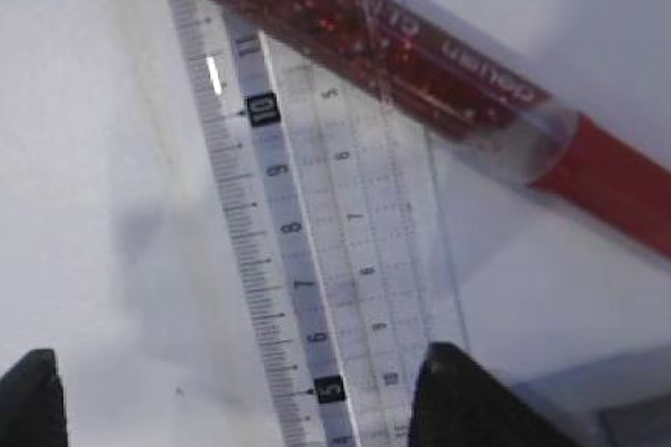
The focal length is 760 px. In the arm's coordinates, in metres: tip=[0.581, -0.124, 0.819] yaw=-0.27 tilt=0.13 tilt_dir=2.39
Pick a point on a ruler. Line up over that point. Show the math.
Ruler: pixel (309, 255)
Going straight down, the gripper lands at: (242, 331)
Error right in the image ≈ 0.012 m
Error up in the image ≈ 0.015 m
Image right, in the arm's axes = (cos(yaw), sin(yaw)) = (cos(-0.27), sin(-0.27)) = (0.964, -0.267)
Image up, in the arm's axes = (-sin(yaw), cos(yaw)) = (0.267, 0.964)
Move = error right × image right + error up × image up = 0.012 × (0.964, -0.267) + 0.015 × (0.267, 0.964) = (0.016, 0.011) m
Goal = tip + move = (0.581, -0.124) + (0.016, 0.011) = (0.597, -0.113) m
Distance to move = √(0.016² + 0.011²) = 0.019 m
Lined up already (within 0.02 m)? 0.019 < 0.02, so yes
